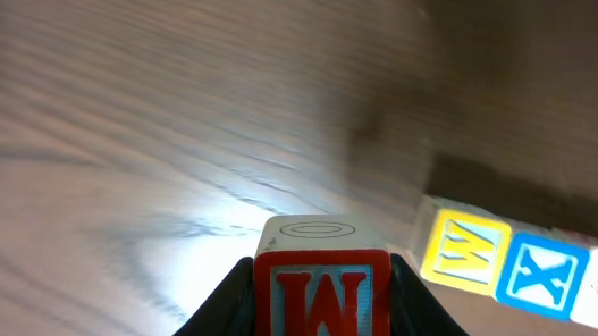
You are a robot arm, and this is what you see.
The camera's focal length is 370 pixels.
(1) Without touching the camera, which way should the blue block located at (547, 262) be moved sideways so that it's centred horizontally in the frame?
Solution: left
(2) From what you can see, is the blue block located at (547, 262) narrow enough to fit between fingers opened to 1.5 cm?
Solution: no
